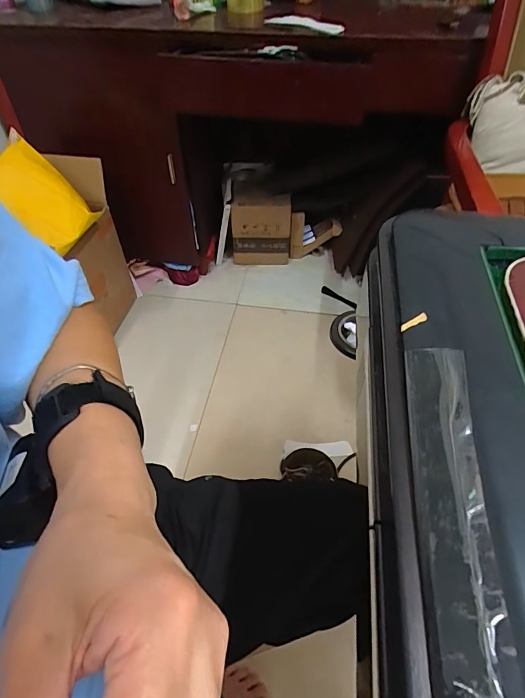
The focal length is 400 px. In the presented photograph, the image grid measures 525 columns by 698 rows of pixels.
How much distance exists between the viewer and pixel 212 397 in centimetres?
117.3

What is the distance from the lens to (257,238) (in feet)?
4.664

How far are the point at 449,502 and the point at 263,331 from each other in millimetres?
1144

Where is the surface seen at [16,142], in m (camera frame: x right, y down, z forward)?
(-0.584, -0.490, 0.940)

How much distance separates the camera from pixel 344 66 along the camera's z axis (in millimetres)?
828

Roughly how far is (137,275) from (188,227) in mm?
288

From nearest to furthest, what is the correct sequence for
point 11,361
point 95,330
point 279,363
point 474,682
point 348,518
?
point 474,682 → point 11,361 → point 95,330 → point 348,518 → point 279,363

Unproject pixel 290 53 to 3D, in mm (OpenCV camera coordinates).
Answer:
(62, -666, 897)

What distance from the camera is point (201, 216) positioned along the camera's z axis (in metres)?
1.289

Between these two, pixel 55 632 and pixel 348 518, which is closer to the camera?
pixel 55 632

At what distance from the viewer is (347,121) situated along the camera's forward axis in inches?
41.43

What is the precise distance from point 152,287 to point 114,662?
1402 mm

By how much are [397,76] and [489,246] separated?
809mm

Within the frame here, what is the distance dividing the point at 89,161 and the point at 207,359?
2.196ft

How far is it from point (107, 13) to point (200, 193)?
48.1 cm

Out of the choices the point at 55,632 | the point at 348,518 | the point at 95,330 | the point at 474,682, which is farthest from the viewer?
the point at 348,518

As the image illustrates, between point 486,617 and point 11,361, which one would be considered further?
point 11,361

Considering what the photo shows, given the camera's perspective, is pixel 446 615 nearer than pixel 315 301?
Yes

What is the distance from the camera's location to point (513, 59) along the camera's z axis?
867 mm

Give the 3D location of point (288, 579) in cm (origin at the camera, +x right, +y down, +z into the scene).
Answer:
(2.9, 25.9, 44.9)

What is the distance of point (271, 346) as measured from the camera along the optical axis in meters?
1.299

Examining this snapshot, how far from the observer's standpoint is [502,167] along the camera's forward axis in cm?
87.1

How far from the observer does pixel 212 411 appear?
1.135 metres
